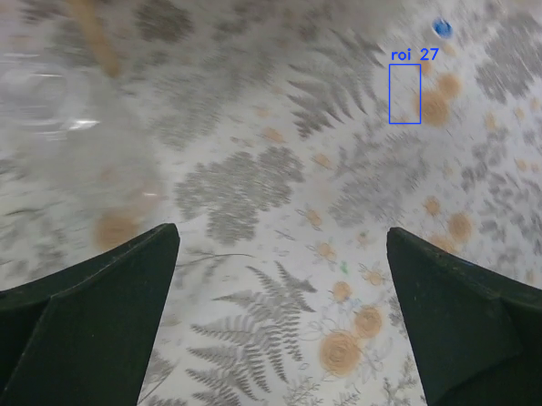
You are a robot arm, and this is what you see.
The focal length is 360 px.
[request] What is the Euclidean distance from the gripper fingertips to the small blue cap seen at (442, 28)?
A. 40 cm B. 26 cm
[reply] A. 40 cm
